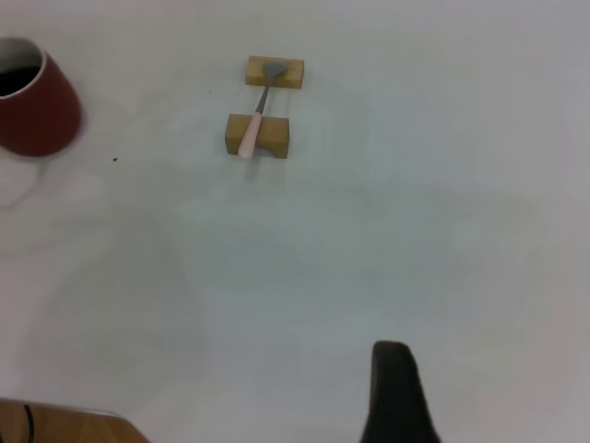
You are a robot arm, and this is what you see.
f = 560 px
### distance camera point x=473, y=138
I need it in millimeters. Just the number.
580

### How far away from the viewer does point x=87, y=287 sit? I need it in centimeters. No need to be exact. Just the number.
50

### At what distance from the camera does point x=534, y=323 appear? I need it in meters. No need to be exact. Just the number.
0.49

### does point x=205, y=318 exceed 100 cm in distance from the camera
No

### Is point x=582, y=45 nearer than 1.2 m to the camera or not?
Yes

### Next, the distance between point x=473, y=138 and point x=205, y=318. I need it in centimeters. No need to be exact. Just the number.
33

